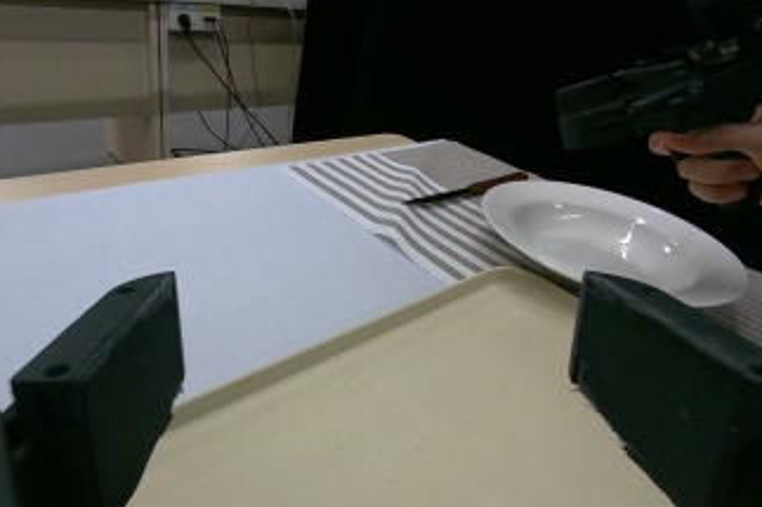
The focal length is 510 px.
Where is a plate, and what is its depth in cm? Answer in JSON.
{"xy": [579, 227], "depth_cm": 49.6}
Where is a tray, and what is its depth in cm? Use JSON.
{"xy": [416, 435], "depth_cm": 27.1}
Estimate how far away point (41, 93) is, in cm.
145.0
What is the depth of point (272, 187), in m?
0.523
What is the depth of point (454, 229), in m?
0.491
